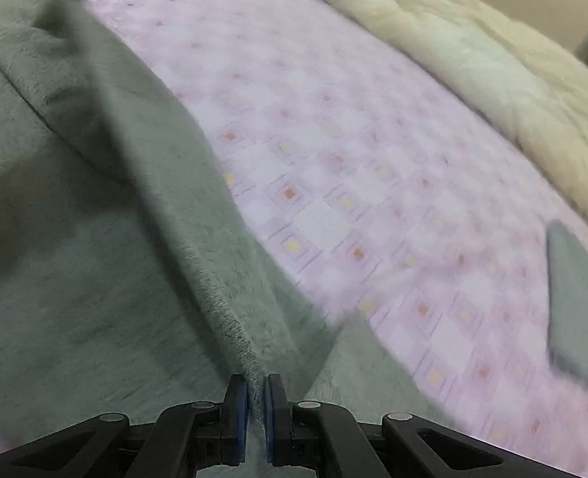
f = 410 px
Is point (138, 7) or is point (483, 454) the farther one from the camera? -> point (138, 7)
Which would the camera see as farther away: point (395, 233) or point (298, 44)? -> point (298, 44)
What's the z-distance of point (90, 477) from the camera? Answer in inches. Roughly is fine. Digits only. -> 2
